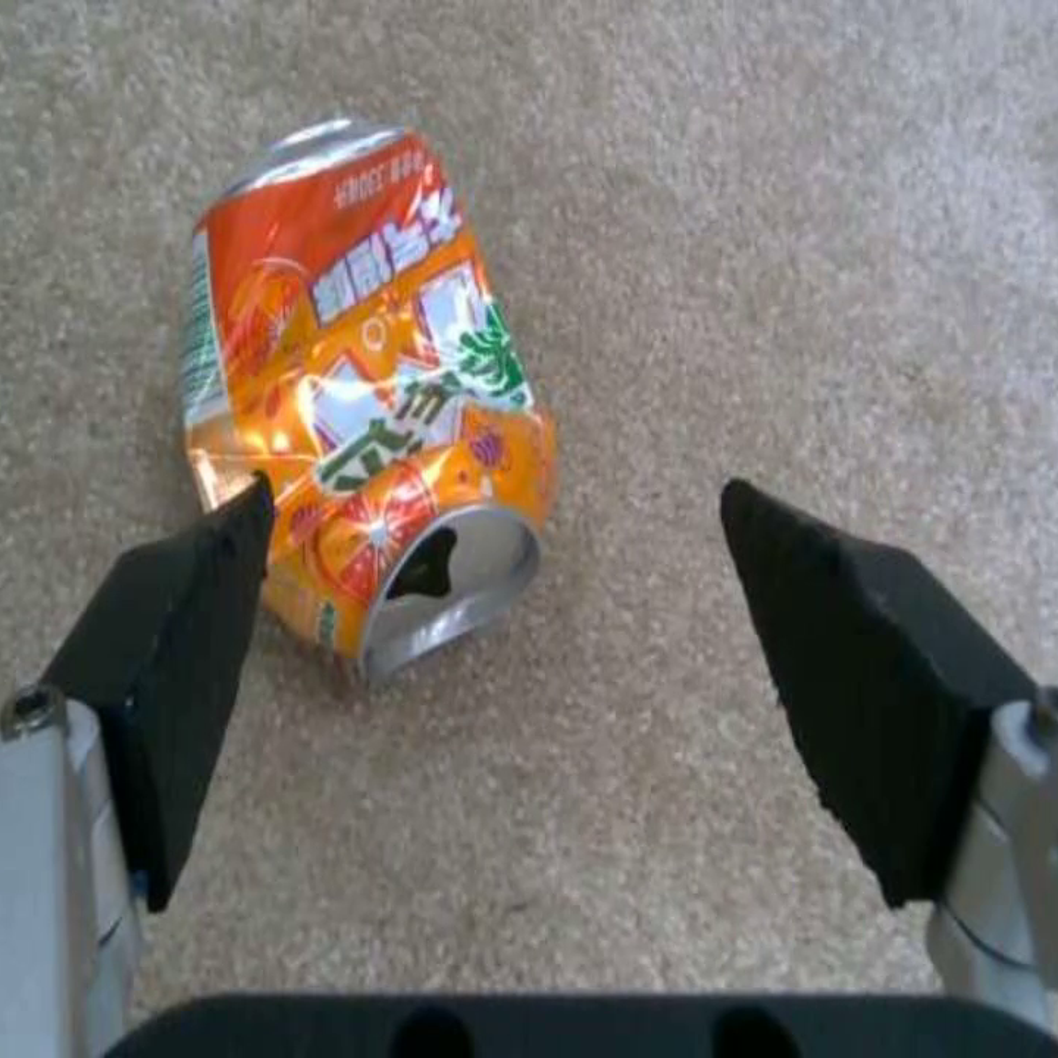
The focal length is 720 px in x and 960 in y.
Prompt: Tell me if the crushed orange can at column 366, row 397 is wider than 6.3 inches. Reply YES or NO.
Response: NO

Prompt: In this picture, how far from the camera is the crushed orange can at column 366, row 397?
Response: The crushed orange can at column 366, row 397 sits about 0.177 metres away.

